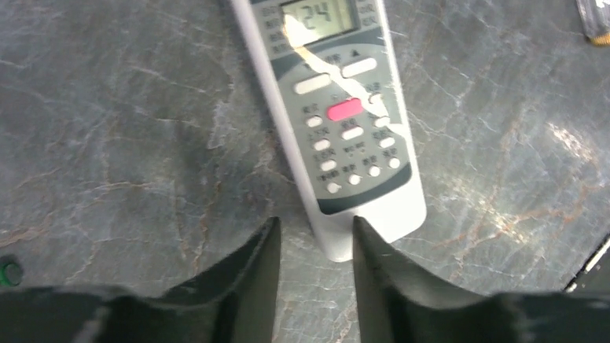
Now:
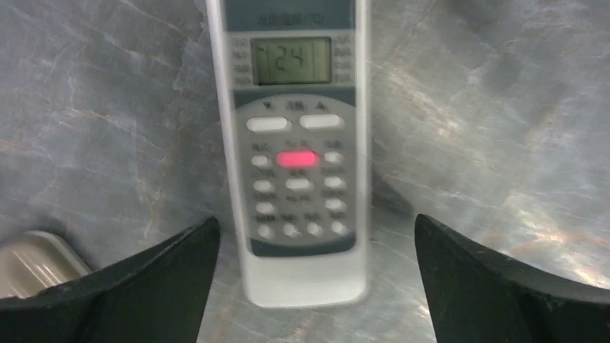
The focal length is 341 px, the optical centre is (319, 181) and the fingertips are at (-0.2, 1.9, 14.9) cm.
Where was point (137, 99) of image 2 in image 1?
[173, 163]
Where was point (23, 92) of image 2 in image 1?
[53, 175]
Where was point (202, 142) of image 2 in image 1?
[239, 193]
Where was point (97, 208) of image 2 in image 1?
[138, 275]
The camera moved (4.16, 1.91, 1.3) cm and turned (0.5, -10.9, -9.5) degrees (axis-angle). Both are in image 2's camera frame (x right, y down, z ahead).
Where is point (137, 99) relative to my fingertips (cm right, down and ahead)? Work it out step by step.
Same point in image 1: (173, 163)
Lens distortion: small
Without the rotation = (173, 163) rotated by (-0.5, 10.9, 9.5) degrees = (249, 150)
Disparity in x = 249 − 137 = 112 px
Pixels from centre = 249 − 319 = -70 px
Depth = (focal length × move right − pixels from centre × move ahead) ÷ disparity = (341 × 4.16 − (-70) × 1.3) ÷ 112 = (1418.56 − (-91)) ÷ 112 = 1509.56 ÷ 112 = 13.5 cm
Right of the camera = (x − centre x) × depth ÷ focal length = (137 − 319) × 13.5 ÷ 341 = -7.2 cm
Down from the camera = (y − centre y) × depth ÷ focal length = (99 − 181) × 13.5 ÷ 341 = -3.2 cm
From the fingertips = (right, down, depth) − fingertips = (-7.2, -3.2, 13.5) − (-0.2, 1.9, 14.9) = (-7.0, -5.1, -1.4) cm
Between the fingers? no
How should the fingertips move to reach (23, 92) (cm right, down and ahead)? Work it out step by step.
Same point in image 1: (53, 175)
Lens distortion: small
Without the rotation = (53, 175) rotated by (-0.5, 10.9, 9.5) degrees = (148, 145)
Disparity in x = 148 − 23 = 125 px
Pixels from centre = 148 − 319 = -171 px
Depth = (focal length × move right − pixels from centre × move ahead) ÷ disparity = (341 × 4.16 − (-171) × 1.3) ÷ 125 = (1418.56 − (-222.3)) ÷ 125 = 1640.86 ÷ 125 = 13.1 cm
Right of the camera ≈ -11.5 cm
Down from the camera ≈ -3.5 cm
From the fingertips = (right, down, depth) − fingertips = (-11.5, -3.5, 13.1) − (-0.2, 1.9, 14.9) = (-11.3, -5.4, -1.8) cm
Between the fingers? no
